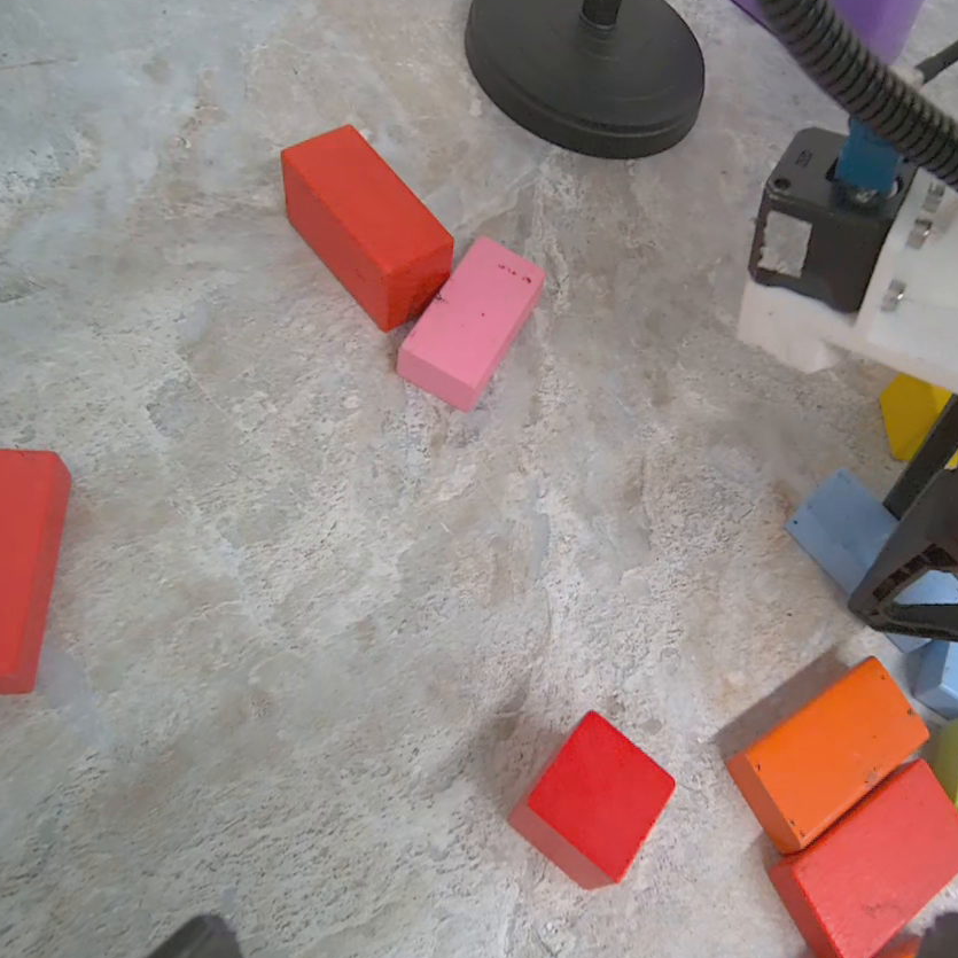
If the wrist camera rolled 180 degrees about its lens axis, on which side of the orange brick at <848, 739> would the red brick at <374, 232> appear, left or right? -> right
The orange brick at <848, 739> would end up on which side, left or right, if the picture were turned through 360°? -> right
